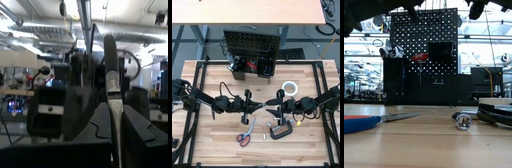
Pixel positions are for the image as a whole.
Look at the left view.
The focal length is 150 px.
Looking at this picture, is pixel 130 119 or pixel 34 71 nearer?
pixel 130 119

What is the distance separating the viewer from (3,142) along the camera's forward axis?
258.4 centimetres

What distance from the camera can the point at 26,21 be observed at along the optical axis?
14.928 ft

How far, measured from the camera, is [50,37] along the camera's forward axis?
5024mm

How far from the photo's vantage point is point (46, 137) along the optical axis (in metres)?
0.182

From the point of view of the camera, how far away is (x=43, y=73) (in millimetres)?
1995

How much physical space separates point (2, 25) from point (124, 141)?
535.0 cm

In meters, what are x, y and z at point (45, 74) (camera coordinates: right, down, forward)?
(-0.487, -0.115, 2.029)

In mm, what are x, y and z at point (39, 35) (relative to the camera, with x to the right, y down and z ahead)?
(-1357, -1514, 4953)

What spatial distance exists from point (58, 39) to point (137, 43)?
250.9 cm

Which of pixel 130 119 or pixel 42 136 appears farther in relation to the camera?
pixel 42 136

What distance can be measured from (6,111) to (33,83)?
455 millimetres

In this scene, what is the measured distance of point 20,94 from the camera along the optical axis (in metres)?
1.922

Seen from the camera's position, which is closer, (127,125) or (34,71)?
(127,125)

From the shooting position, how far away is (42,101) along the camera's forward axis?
19.9 cm

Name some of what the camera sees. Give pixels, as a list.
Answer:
- dark handles [110,61]

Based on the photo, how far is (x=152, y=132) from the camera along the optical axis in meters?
0.061

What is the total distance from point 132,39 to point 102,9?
130.6 cm
